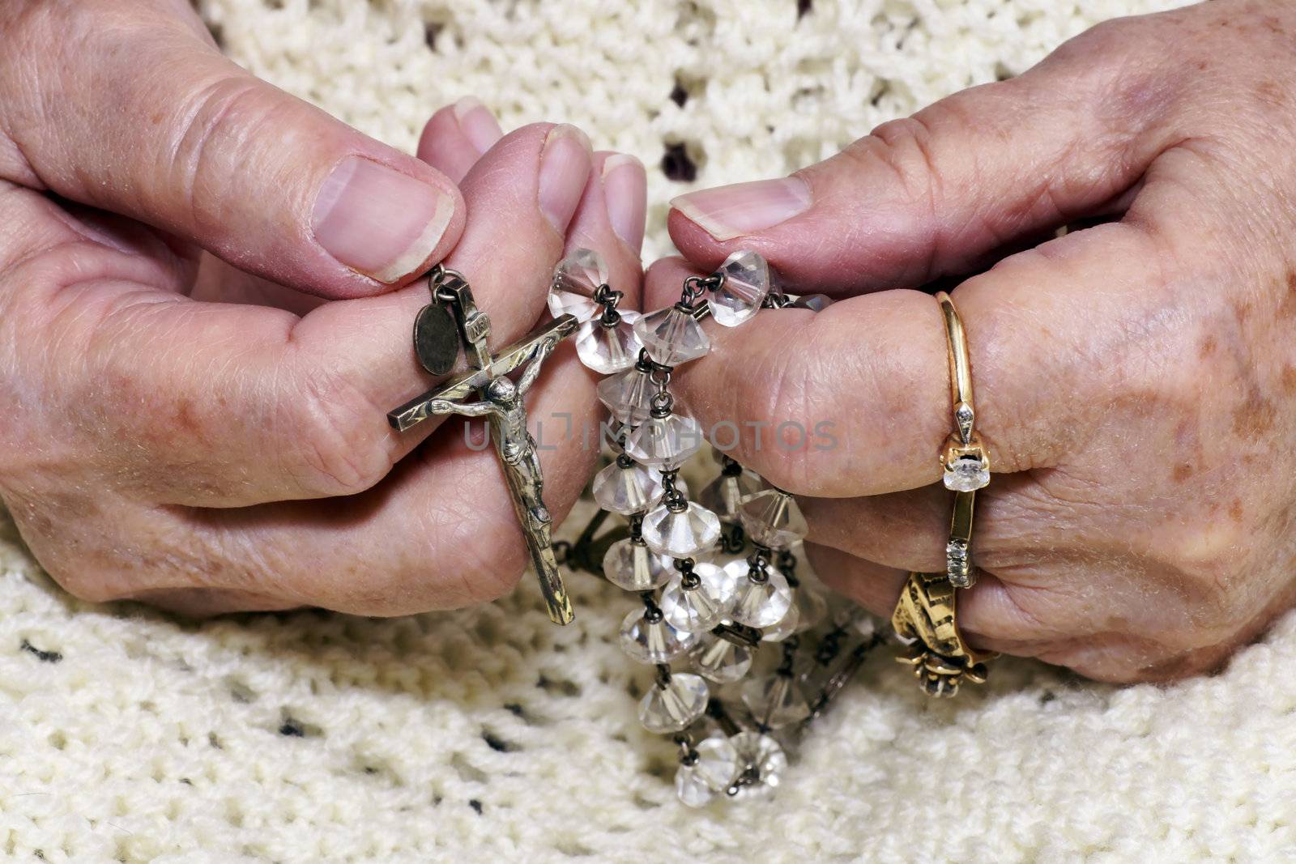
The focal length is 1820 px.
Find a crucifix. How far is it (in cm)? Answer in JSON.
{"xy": [492, 407], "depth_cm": 21.5}
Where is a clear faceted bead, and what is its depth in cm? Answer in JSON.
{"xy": [680, 530], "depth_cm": 22.6}
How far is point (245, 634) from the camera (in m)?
0.251
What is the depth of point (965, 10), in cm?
26.4
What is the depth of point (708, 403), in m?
0.223
